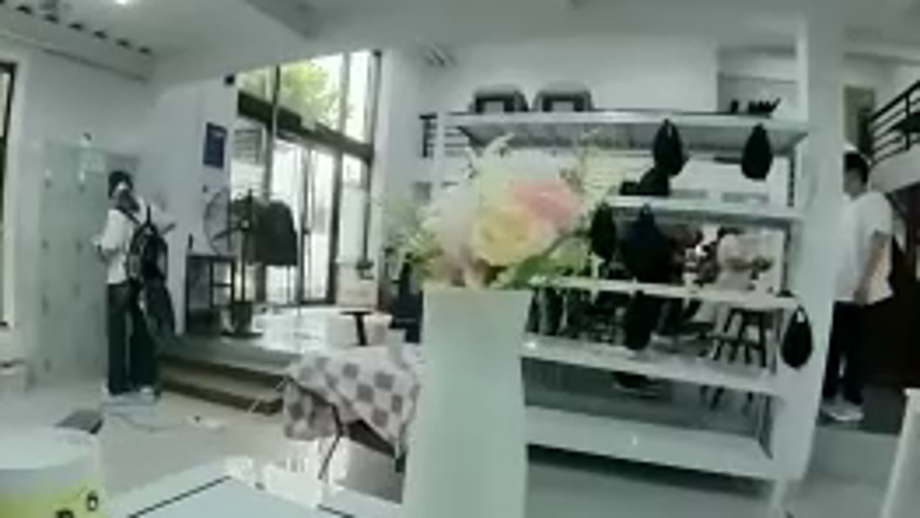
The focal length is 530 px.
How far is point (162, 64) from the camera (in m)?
4.255
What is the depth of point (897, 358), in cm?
423.6
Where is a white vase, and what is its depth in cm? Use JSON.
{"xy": [470, 432], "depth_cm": 35.7}
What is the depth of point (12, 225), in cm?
352.6
